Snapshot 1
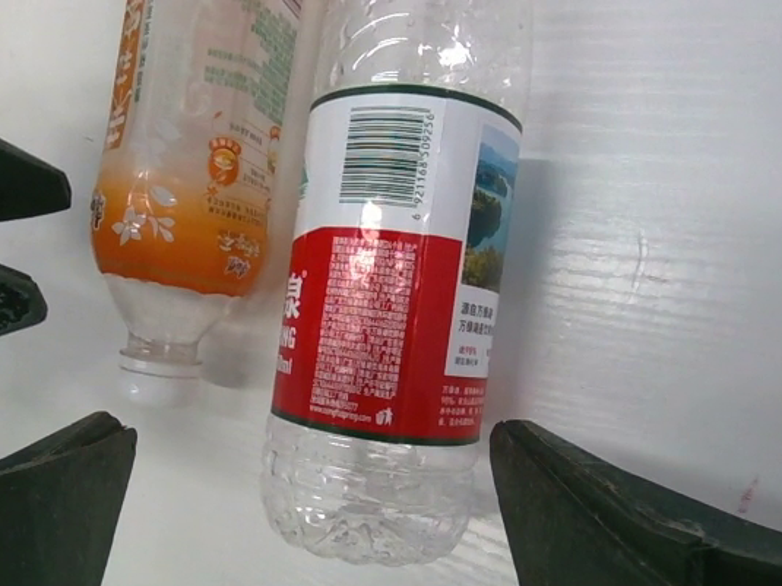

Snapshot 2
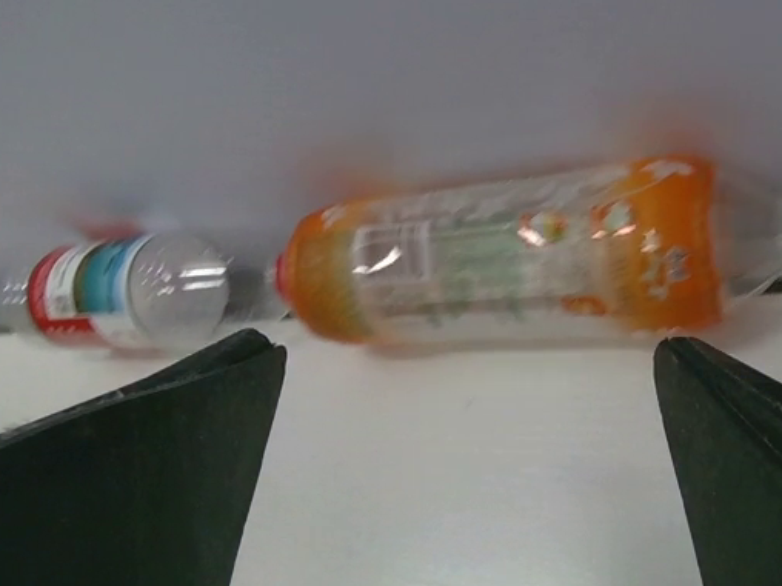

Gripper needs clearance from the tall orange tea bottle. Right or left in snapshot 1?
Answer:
right
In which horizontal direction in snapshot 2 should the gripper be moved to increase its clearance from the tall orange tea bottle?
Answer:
left
